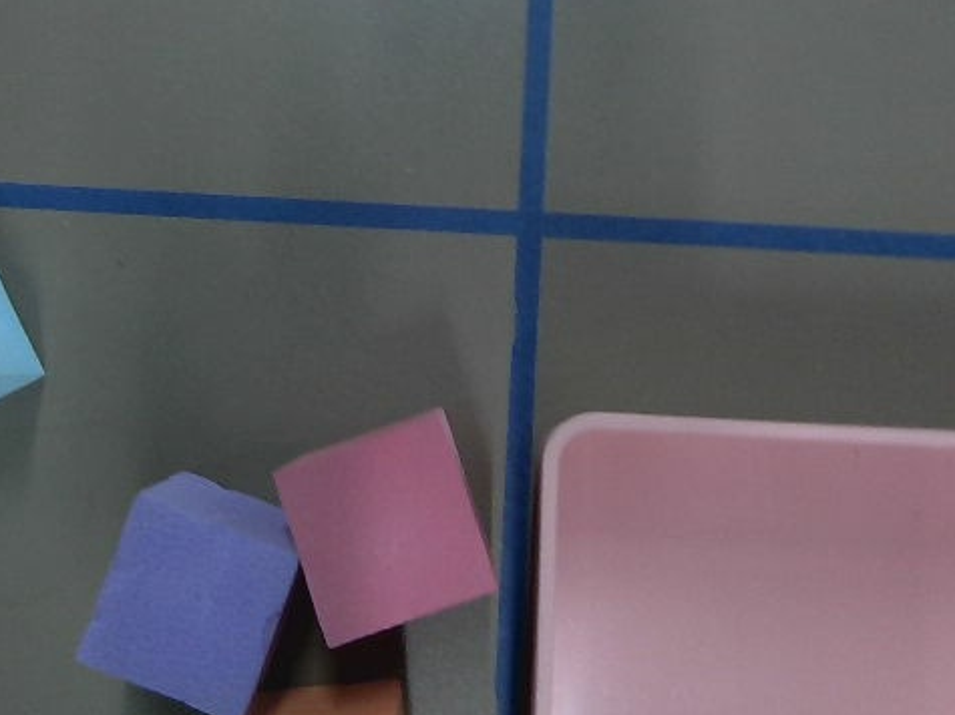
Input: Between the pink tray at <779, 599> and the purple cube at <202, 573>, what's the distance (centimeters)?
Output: 21.6 centimeters.
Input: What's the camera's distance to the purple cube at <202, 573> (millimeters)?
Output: 308 millimeters.
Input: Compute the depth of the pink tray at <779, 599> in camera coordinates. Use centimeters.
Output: 35.4 centimeters.
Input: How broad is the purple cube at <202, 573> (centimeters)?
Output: 5.8 centimeters.
